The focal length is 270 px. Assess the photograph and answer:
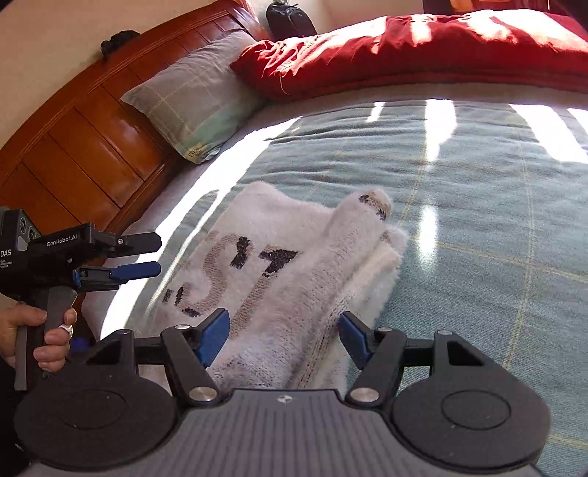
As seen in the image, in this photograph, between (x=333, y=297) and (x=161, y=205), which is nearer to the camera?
(x=333, y=297)

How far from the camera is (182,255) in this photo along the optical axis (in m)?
0.468

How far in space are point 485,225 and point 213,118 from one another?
827mm

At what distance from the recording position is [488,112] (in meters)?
0.337

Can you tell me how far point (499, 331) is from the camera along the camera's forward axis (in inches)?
6.53

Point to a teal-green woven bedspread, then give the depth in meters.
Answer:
[477, 191], 0.262 meters

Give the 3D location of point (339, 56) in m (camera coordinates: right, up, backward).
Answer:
(0.154, 0.544, -0.606)

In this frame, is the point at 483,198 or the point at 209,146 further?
the point at 209,146

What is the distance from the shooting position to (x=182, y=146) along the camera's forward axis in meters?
0.778

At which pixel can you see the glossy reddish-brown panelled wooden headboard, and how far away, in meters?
(85, 139), 0.641 meters

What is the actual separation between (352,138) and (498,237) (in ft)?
1.088

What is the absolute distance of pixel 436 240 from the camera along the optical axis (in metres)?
0.255

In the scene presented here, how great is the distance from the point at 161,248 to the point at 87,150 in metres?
0.486

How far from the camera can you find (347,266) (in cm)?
17.7

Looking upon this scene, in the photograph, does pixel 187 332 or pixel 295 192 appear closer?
pixel 187 332

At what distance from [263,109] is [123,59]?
1.888ft

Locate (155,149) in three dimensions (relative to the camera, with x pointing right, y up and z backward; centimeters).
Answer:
(-43.3, 34.9, -81.5)

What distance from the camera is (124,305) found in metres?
0.474

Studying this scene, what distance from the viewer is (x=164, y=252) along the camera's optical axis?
0.516 m
